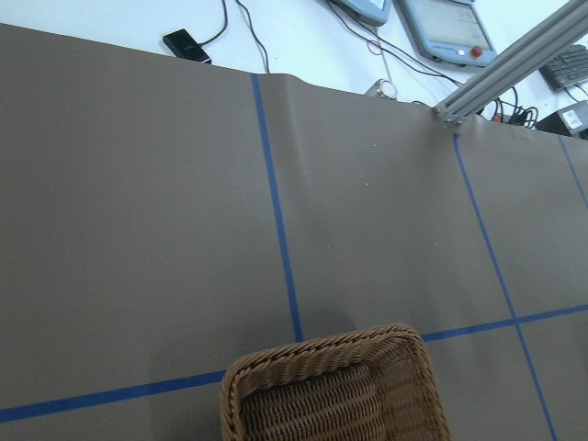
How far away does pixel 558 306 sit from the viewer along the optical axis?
754 mm

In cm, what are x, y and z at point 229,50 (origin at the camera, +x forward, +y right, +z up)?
(73.3, -11.1, 29.5)

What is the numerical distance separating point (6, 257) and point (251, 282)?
9.39 inches

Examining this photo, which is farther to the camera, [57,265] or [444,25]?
[444,25]

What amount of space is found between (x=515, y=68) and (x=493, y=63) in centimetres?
3.4

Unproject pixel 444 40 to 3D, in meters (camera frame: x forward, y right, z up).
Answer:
(1.077, 0.379, 0.459)

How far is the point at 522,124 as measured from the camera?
3.537 ft

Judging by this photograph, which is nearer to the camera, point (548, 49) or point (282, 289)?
point (282, 289)

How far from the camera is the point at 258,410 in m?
0.42

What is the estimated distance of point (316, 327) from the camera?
508 mm

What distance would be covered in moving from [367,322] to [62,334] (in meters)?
0.34

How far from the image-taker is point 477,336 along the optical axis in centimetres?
63.1

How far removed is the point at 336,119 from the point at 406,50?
1.533ft

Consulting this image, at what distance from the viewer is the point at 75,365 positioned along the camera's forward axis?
0.38 metres

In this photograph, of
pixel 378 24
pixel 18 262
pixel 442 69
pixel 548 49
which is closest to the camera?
pixel 18 262

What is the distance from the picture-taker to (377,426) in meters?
0.48

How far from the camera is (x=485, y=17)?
1.29 m

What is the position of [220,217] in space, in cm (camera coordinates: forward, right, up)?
(50.2, -8.7, 0.6)

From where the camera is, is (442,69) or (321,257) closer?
(321,257)

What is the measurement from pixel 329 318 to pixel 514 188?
1.718 feet

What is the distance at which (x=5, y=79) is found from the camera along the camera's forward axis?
1.453ft

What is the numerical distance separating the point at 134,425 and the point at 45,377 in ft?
0.29

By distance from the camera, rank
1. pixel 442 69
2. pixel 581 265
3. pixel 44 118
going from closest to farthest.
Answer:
pixel 44 118
pixel 581 265
pixel 442 69
